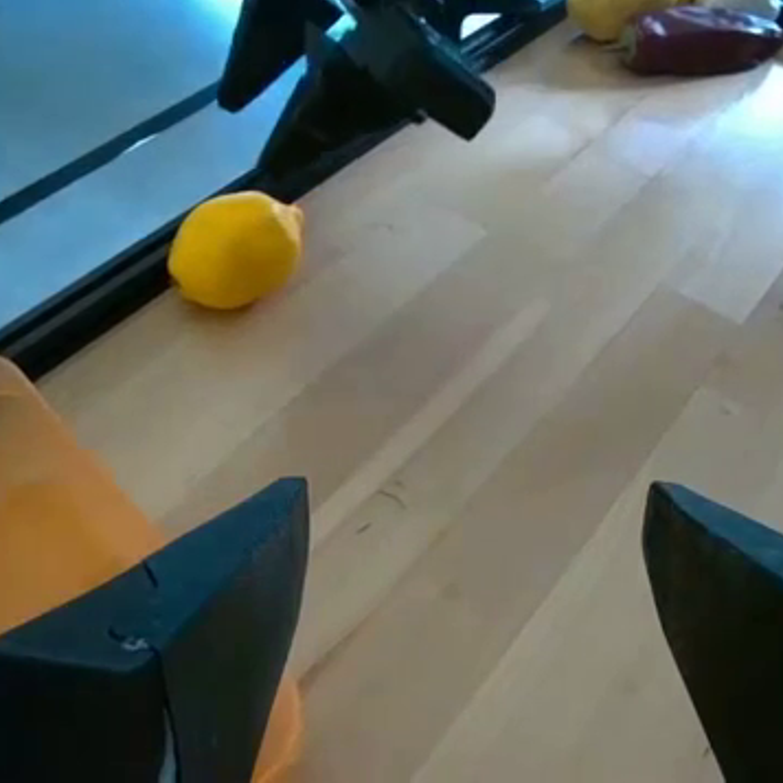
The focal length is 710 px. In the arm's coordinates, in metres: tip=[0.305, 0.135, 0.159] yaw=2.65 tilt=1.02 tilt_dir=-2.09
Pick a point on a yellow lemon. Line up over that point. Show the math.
Yellow lemon: pixel (233, 255)
Where the gripper would land: (408, 760)
Offset right in the picture ≈ -0.085 m
Offset up in the picture ≈ 0.216 m
Picture right, in the arm's axes = (cos(yaw), sin(yaw)) = (cos(2.65), sin(2.65)) = (-0.882, 0.472)
Picture up, in the arm's axes = (-sin(yaw), cos(yaw)) = (-0.472, -0.882)
Move = offset right × picture right + offset up × picture up = -0.085 × (-0.882, 0.472) + 0.216 × (-0.472, -0.882) = (-0.027, -0.231) m
Goal = tip + move = (0.305, 0.135) + (-0.027, -0.231) = (0.278, -0.096) m
Distance to move = √((-0.027)² + (-0.231)²) = 0.233 m
Lined up before moving (within 0.02 m)? 0.233 ≥ 0.02, so no
